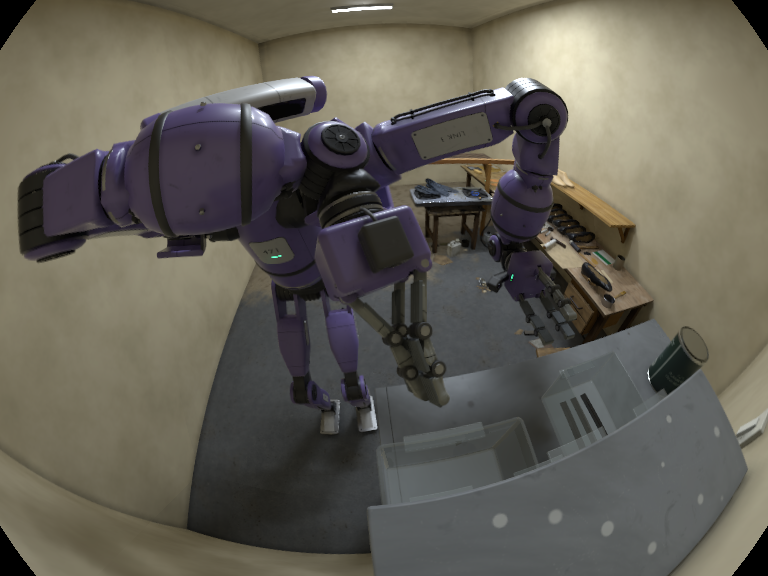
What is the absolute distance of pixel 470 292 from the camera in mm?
2037

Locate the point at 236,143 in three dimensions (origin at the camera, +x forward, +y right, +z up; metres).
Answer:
(0.164, -0.111, 0.109)

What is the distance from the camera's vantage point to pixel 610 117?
3.674 ft

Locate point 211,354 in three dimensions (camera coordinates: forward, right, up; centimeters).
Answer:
(157.6, -118.7, -45.8)

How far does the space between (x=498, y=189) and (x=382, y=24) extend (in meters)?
3.705

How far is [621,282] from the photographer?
1239mm

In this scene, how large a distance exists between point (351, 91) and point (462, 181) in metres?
2.163

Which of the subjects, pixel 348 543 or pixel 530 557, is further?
pixel 348 543

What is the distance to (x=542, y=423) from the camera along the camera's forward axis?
16.80 inches

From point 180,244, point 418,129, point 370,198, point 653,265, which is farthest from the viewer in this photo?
point 653,265

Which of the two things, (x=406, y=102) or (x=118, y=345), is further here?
(x=406, y=102)

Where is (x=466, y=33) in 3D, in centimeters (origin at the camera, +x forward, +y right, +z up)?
(242.6, 112.2, 346.2)

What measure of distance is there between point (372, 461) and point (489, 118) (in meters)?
1.402

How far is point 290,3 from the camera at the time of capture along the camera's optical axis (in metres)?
1.316

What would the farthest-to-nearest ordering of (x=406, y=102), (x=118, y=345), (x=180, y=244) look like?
(x=406, y=102) → (x=118, y=345) → (x=180, y=244)

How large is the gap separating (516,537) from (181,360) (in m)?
1.717

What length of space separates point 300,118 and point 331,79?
0.687 meters

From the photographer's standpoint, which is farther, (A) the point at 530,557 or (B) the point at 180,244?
(B) the point at 180,244

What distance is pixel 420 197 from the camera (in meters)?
2.168

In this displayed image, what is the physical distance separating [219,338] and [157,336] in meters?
0.659

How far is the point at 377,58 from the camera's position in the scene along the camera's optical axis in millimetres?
2661

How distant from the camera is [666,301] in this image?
3.250ft

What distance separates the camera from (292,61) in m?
2.539
